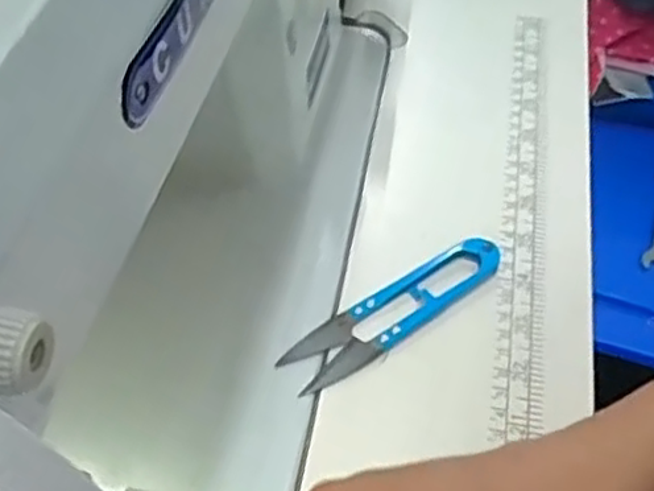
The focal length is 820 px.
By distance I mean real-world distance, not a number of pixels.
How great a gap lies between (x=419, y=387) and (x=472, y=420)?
2.9cm

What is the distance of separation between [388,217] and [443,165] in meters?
0.070

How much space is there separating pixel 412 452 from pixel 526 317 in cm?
8.5

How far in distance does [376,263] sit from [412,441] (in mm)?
381

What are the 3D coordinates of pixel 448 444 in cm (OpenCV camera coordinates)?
(5.8, 9.4, 38.9)

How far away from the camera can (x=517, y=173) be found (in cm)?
44.5

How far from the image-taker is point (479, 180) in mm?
730

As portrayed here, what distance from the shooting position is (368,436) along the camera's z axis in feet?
1.302

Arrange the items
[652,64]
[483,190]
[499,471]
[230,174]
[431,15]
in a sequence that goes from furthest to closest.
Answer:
[652,64] > [483,190] > [431,15] > [230,174] > [499,471]

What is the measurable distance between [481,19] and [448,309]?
0.308 meters

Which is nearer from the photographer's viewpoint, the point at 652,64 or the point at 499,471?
the point at 499,471

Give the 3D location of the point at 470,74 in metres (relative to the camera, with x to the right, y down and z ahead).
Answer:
(0.115, -0.137, 0.656)

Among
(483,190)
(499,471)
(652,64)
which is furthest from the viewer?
(652,64)

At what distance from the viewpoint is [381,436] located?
396 mm

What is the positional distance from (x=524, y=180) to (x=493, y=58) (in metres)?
0.228

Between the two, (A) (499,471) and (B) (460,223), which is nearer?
(A) (499,471)

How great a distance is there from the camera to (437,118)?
688 millimetres

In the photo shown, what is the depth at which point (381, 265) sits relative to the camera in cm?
76.8

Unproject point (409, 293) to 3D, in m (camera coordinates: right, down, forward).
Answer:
(0.040, 0.023, 0.395)

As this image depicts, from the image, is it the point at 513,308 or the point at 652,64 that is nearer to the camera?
the point at 513,308

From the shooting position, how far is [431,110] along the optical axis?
2.245 feet

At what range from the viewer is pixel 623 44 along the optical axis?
32.80 inches

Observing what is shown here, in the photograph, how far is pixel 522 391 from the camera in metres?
0.365
